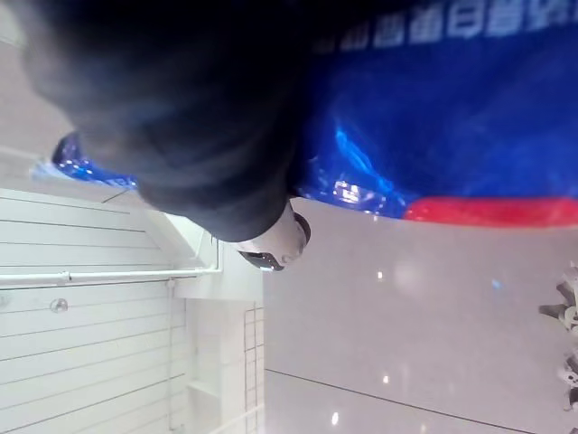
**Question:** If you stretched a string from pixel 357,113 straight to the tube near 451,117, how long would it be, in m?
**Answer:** 0.02 m

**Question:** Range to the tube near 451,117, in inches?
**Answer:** 2 in

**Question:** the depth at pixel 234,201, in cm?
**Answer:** 8 cm

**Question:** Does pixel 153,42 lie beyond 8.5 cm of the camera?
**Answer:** no

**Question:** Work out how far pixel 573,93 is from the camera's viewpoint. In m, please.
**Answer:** 0.04 m

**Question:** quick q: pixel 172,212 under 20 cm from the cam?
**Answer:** yes

